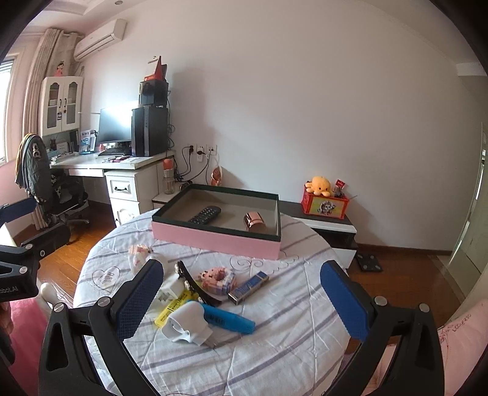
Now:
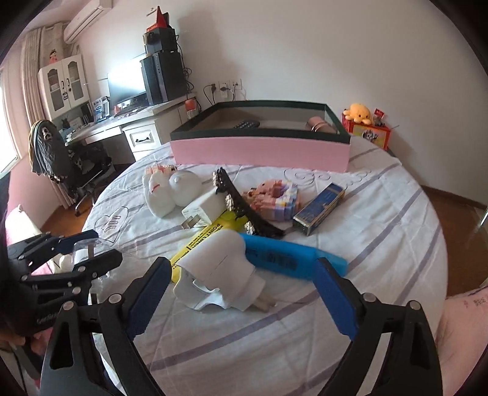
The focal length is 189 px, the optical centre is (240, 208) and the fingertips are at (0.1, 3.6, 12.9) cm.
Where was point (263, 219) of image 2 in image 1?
[208, 295]
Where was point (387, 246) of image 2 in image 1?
[290, 314]
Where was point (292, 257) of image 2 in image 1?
[222, 318]
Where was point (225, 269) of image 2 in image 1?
[193, 322]
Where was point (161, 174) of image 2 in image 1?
[140, 255]
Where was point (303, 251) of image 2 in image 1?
[229, 315]
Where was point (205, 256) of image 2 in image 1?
[184, 314]
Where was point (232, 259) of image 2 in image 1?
[197, 317]
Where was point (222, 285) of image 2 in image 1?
[190, 330]
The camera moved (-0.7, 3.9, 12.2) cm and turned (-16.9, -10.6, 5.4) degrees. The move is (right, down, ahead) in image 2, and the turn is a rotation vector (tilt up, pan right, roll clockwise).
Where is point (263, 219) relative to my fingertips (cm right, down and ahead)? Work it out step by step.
In image 1: (208, 295)
Lens distortion: too large to triangulate
Depth by eye ≈ 17.1 cm
Right of the camera = (x - centre x) × depth / focal length = (263 - 240) × 17.1 / 189 = 2.1 cm
Down from the camera = (y - centre y) × depth / focal length = (219 - 208) × 17.1 / 189 = 1.0 cm
From the fingertips = (right, down, depth) - fingertips = (2.1, 1.0, 17.1) - (0.1, 3.6, 12.9) = (2.0, -2.6, 4.2) cm
Between the fingers? no
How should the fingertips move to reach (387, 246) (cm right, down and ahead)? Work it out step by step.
In image 1: (290, 314)
Lens distortion: too large to triangulate
Depth by eye ≈ 13.9 cm
Right of the camera ≈ 14.3 cm
Down from the camera ≈ 3.7 cm
From the fingertips = (right, down, depth) - fingertips = (14.3, 3.7, 13.9) - (0.1, 3.6, 12.9) = (14.2, 0.1, 1.0) cm
Between the fingers? no
